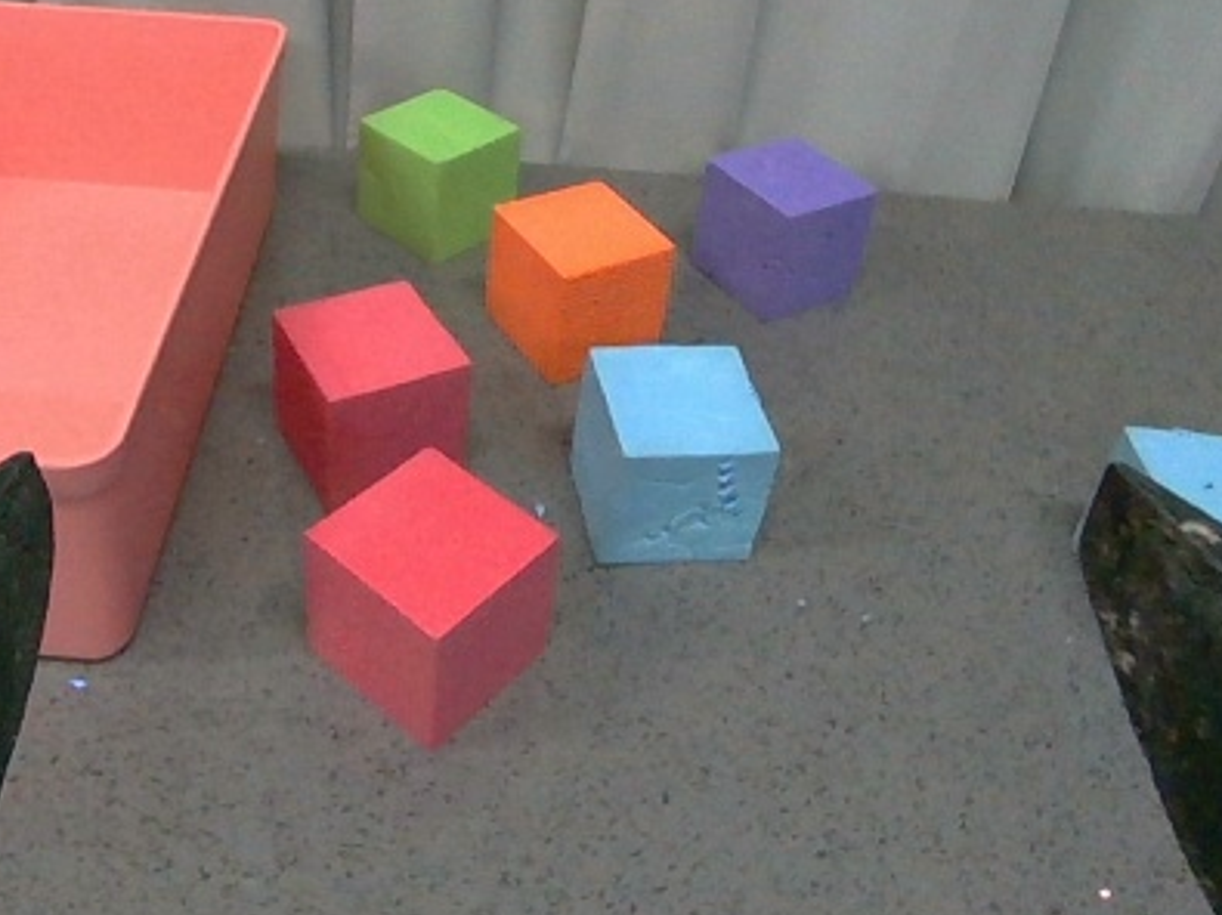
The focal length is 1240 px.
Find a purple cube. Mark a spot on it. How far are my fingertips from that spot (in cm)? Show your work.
Where the fingertips would meet: at (569, 502), depth ≈ 10.2 cm
Purple cube: at (787, 214), depth ≈ 56.8 cm
Ahead = object depth - fingertip depth = 56.8 - 10.2 = 46.6 cm
Right of the fingertips ≈ 14.8 cm
Down from the fingertips ≈ -4.8 cm
Straight-line distance = √(ahead² + right² + down²) = √(46.6² + 14.8² + (-4.8)²) = 49.1 cm
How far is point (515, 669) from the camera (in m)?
0.411
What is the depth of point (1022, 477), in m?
0.518
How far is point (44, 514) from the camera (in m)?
0.099
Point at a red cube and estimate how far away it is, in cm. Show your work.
Position in the image: (428, 567)
Edges: (344, 673), (512, 504)
Size in pixels = √((512 - 344)² + (673 - 504)²) = 238 px
True size ≈ 7.8 cm
Depth = focal length · true size / size in pixels = 1240 · 7.8 / 238 = 40.6 cm
